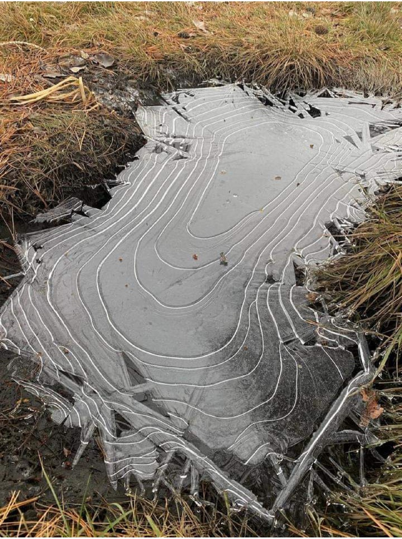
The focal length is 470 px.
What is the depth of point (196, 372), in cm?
64.9
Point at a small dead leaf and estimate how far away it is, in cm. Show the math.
Position in the image: (370, 406)
Opposite edges: (367, 425), (369, 388)
Size in the image = √((369 − 367)² + (425 − 388)²) = 37 px
Real size ≈ 5.0 cm
Depth = focal length × real size / size in the image = 470 × 5.0 / 37 = 63.5 cm
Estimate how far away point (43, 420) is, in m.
0.618
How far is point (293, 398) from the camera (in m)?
0.634
